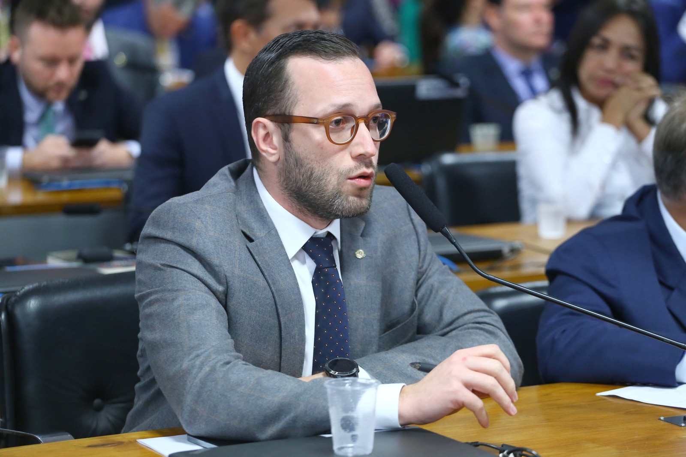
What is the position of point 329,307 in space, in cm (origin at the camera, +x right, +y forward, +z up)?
(-2, 321, -14)

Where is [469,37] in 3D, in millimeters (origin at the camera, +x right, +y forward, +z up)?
(978, 13648, 1478)

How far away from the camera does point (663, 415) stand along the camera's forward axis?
112 inches

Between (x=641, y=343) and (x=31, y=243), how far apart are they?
332 centimetres

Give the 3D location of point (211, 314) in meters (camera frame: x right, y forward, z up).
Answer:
(-0.21, 2.80, -0.14)

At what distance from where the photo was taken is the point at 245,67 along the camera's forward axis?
19.9ft

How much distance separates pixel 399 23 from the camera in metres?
15.8

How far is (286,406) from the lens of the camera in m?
2.50

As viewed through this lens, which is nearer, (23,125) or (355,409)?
(355,409)

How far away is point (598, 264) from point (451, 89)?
4186 millimetres

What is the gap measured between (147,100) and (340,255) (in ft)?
23.7

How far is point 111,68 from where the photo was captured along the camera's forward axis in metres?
10.4

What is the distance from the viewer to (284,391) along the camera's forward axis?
8.33 ft

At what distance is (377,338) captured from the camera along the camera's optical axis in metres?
3.32

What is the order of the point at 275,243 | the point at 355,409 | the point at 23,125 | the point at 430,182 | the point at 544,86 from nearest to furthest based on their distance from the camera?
the point at 355,409 → the point at 275,243 → the point at 430,182 → the point at 23,125 → the point at 544,86

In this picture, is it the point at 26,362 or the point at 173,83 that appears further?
the point at 173,83

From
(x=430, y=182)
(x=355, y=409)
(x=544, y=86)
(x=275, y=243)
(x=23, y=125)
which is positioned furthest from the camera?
(x=544, y=86)

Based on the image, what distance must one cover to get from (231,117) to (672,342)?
3350 millimetres

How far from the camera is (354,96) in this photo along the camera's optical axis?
10.2 ft

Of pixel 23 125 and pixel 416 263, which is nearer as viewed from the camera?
pixel 416 263

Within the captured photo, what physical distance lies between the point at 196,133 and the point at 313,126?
2.76m

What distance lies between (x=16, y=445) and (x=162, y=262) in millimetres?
404

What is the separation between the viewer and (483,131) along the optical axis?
874 cm
